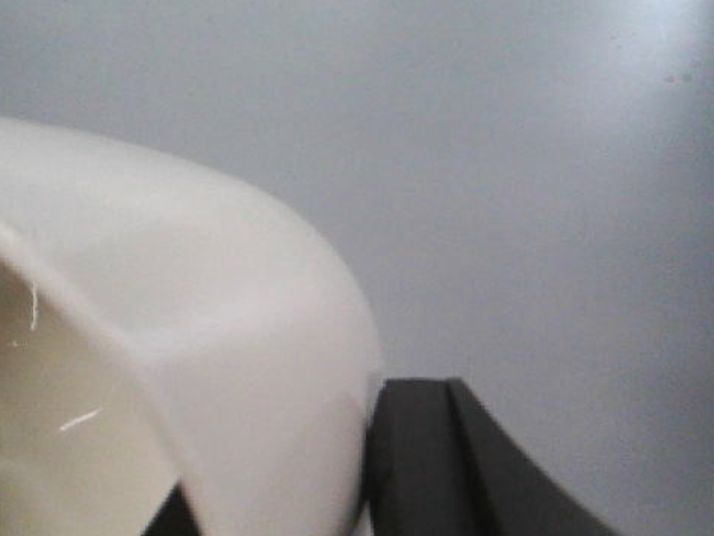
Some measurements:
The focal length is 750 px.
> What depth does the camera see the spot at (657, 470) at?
Around 1096 mm.
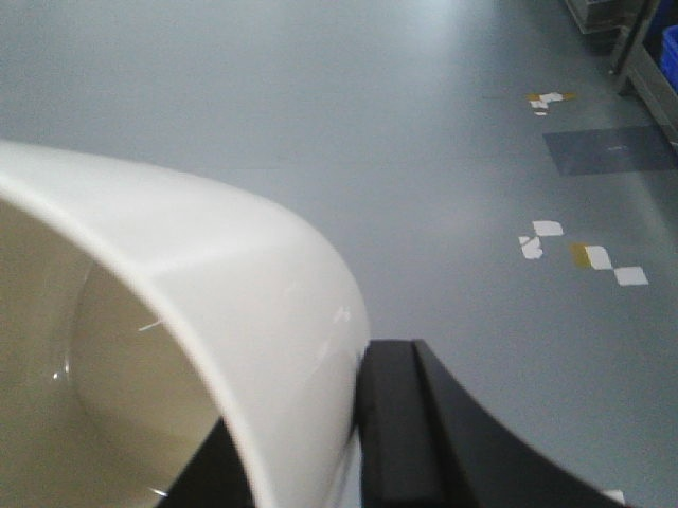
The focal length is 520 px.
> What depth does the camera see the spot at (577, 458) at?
Around 1041 mm.
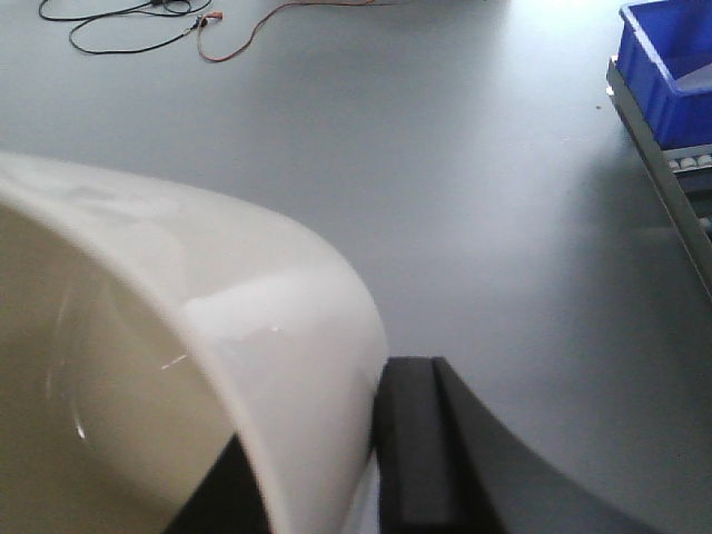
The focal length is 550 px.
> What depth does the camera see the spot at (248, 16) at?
Around 2069 mm.
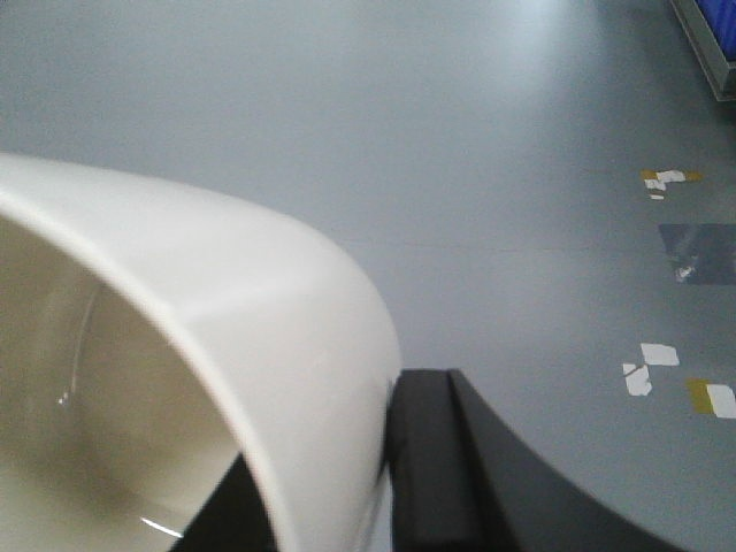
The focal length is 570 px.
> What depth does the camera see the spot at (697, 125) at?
Around 1543 mm.
